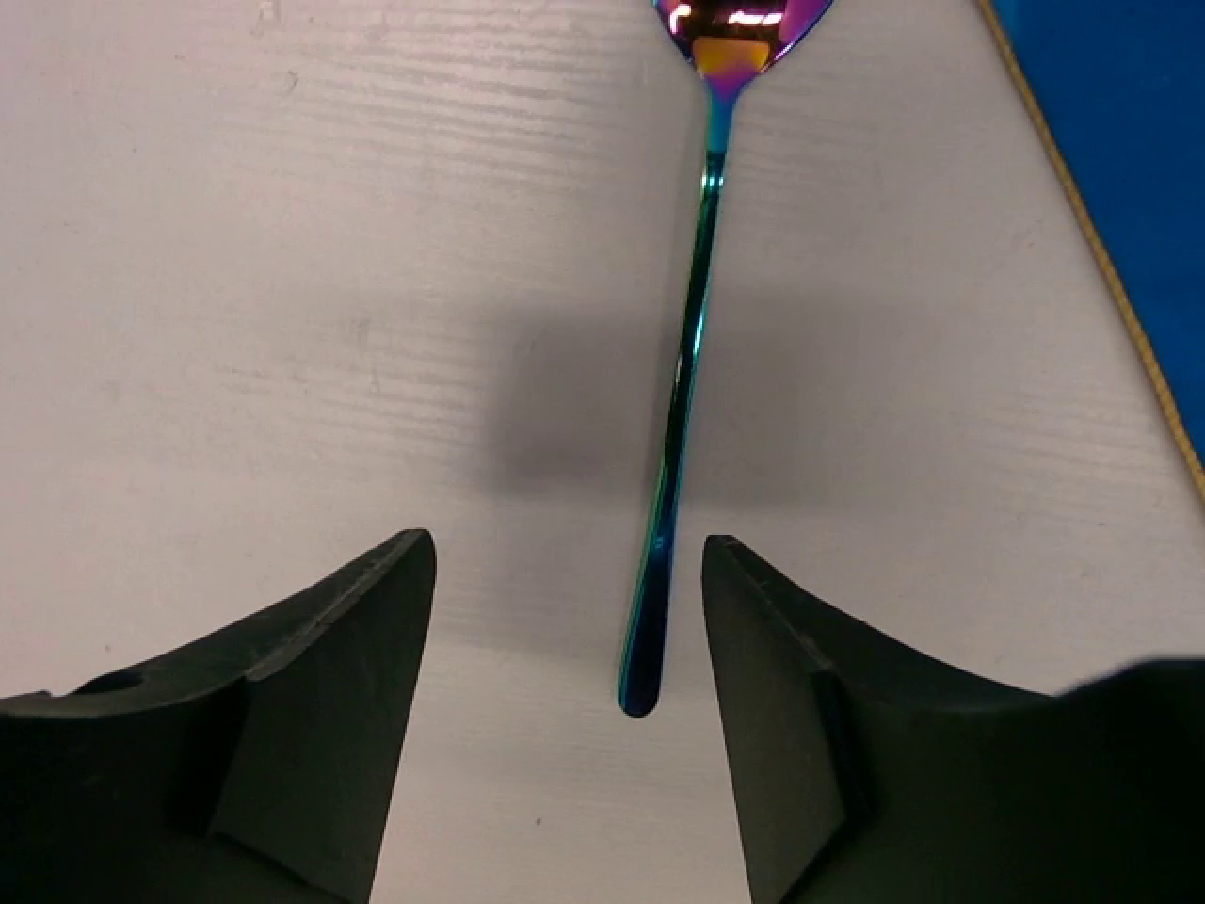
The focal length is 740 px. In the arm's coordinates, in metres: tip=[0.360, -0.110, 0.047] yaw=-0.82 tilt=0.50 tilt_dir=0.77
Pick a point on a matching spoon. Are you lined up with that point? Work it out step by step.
Matching spoon: at (729, 38)
Spot straight below the gripper: (574, 488)
Gap right in the picture ≈ 0.029 m
Gap up in the picture ≈ 0.094 m
Picture right, in the arm's axes = (cos(yaw), sin(yaw)) = (cos(-0.82), sin(-0.82)) = (0.682, -0.731)
Picture up, in the arm's axes = (-sin(yaw), cos(yaw)) = (0.731, 0.682)
Move = gap right · picture right + gap up · picture up = 0.029 · (0.682, -0.731) + 0.094 · (0.731, 0.682) = (0.088, 0.043) m
New position = tip + move = (0.360, -0.110) + (0.088, 0.043) = (0.448, -0.067) m
Length of the move = √(0.088² + 0.043²) = 0.098 m
Lined up (within 0.02 m)? 0.098 ≥ 0.02, so no
